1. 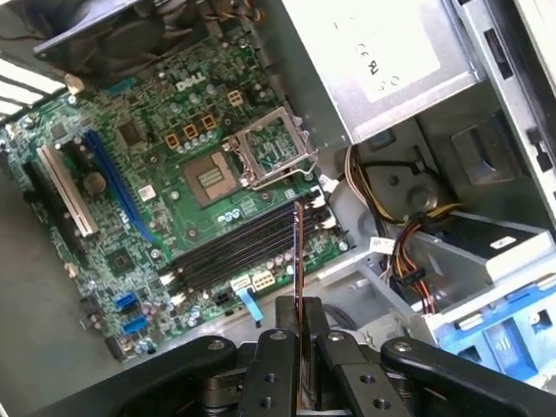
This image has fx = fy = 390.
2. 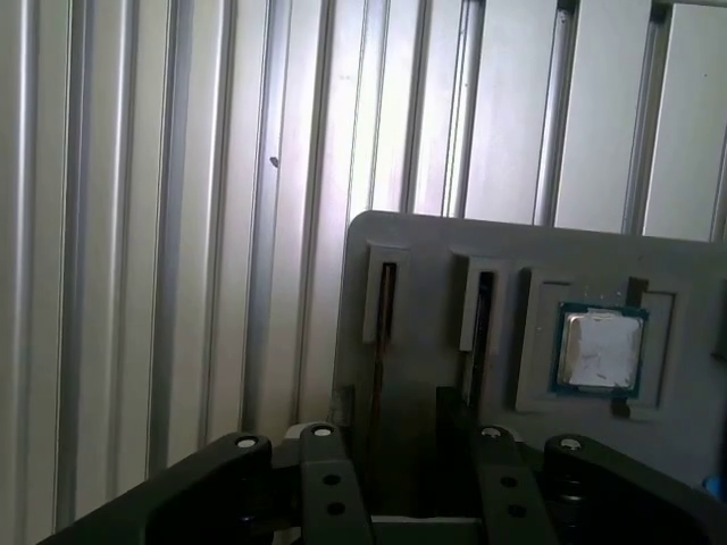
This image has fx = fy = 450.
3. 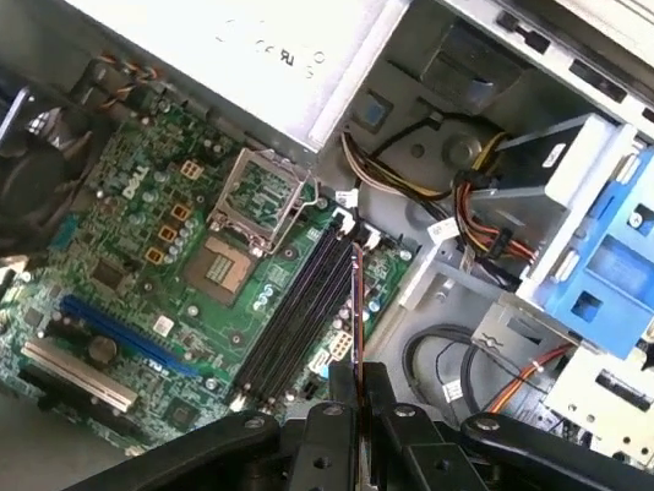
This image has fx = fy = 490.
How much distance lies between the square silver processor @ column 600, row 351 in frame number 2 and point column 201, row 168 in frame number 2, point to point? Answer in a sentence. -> I'd say 17.9 centimeters.
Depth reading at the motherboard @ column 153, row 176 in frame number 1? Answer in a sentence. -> It's 35.0 centimeters away.
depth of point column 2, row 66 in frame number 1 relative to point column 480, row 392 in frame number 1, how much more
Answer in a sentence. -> Depth difference is 17.1 centimeters.
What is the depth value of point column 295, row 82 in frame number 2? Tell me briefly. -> 18.5 centimeters, roughly.
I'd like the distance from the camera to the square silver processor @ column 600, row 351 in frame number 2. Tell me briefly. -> About 17.7 centimeters.
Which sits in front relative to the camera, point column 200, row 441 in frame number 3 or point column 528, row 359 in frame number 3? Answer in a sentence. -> That would be point column 200, row 441 in frame number 3.
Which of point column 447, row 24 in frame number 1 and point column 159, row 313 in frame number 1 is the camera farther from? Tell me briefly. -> point column 159, row 313 in frame number 1
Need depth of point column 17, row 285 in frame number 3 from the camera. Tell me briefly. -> 35.3 centimeters or so.
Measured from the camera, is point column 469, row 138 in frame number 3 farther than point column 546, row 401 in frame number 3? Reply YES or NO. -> YES
